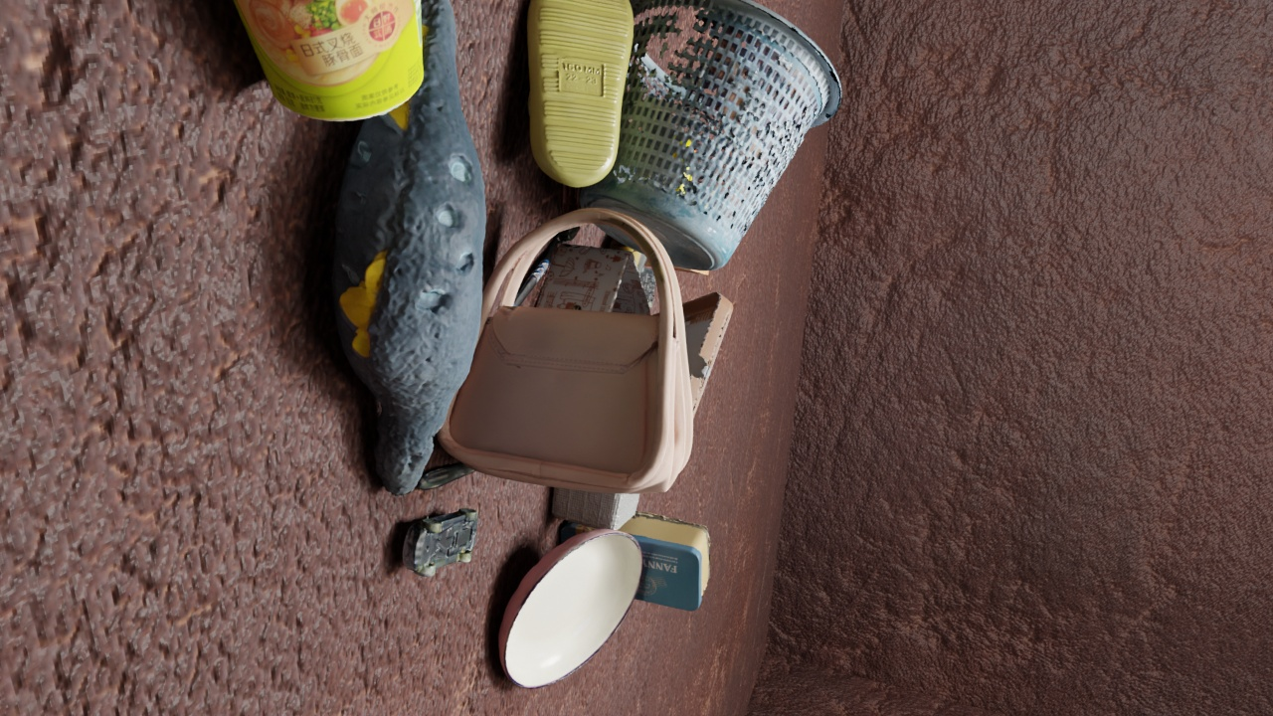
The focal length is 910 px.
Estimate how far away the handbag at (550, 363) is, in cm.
74.1
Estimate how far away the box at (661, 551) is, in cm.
104.9
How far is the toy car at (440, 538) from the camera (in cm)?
72.6
